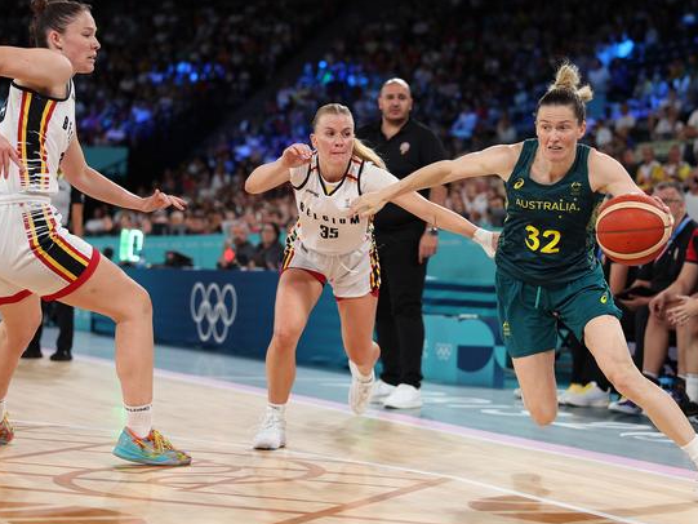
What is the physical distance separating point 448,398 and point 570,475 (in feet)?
11.2

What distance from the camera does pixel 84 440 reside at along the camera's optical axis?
237 inches

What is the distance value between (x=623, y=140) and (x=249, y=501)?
13.0 metres

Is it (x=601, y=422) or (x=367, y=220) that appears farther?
(x=601, y=422)

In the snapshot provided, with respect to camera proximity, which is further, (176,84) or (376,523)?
(176,84)

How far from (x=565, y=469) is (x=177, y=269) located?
856 cm

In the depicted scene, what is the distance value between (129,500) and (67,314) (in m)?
7.09

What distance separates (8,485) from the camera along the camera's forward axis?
4722 mm

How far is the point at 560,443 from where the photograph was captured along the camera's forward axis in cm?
678

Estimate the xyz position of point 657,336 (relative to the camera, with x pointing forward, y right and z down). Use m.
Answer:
(8.27, 2.25, 0.54)

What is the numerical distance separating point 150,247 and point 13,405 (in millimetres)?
9677

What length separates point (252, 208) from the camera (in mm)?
18927

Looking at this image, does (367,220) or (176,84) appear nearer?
(367,220)

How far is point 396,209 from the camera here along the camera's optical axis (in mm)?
8428

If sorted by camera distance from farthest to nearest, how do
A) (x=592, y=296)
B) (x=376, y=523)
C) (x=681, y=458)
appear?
(x=681, y=458) > (x=592, y=296) > (x=376, y=523)

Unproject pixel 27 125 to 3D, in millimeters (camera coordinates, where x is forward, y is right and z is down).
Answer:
(5016, -1442, -611)

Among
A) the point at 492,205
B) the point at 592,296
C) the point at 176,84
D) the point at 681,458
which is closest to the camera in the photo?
the point at 592,296

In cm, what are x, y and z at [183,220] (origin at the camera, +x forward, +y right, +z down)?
(1875, -276, -70)

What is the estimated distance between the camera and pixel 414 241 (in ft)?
27.7

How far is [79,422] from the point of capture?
22.2ft

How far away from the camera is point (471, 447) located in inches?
254

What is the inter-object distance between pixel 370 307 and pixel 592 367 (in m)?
2.72

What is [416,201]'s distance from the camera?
6.06m
